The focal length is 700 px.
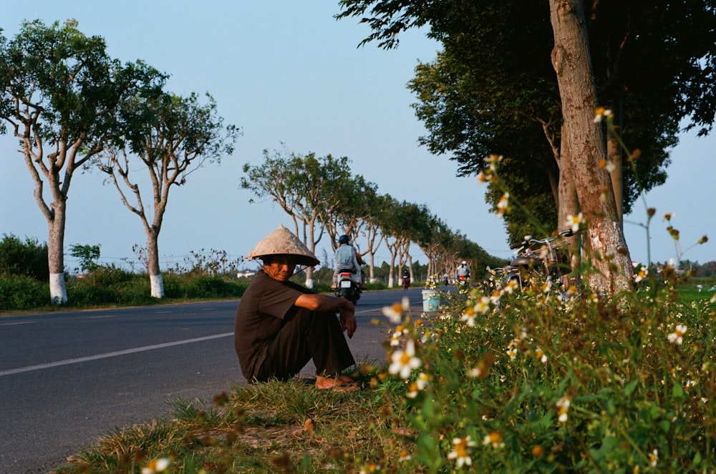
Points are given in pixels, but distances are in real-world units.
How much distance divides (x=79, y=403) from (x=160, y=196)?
28944mm

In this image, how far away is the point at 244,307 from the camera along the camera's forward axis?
530 centimetres

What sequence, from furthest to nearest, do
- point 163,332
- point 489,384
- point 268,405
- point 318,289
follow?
point 318,289 → point 163,332 → point 268,405 → point 489,384

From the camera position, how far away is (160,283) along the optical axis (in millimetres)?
31969

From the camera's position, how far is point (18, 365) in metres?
8.05

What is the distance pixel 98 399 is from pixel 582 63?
7862 millimetres

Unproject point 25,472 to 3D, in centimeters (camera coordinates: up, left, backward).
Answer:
(-124, 175, -369)

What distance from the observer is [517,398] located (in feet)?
7.53

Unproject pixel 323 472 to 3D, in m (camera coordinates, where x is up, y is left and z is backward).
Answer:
(-1.07, 0.16, -3.19)

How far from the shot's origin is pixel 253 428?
13.7ft

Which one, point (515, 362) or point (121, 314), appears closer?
point (515, 362)

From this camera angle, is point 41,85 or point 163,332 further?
point 41,85

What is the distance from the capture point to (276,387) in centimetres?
485

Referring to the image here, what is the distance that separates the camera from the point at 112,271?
33656mm

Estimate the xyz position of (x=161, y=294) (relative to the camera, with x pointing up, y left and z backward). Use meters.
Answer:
(-2.58, 8.86, -31.66)

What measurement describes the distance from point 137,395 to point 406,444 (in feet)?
10.9

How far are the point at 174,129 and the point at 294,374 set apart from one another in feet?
99.0

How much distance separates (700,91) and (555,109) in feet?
12.7

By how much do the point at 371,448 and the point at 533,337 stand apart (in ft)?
3.33

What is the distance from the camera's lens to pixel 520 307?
486 cm

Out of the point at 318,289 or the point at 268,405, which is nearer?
the point at 268,405

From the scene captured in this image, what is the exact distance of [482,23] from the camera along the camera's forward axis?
669 inches

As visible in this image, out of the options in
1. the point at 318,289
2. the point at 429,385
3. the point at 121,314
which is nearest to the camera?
the point at 429,385
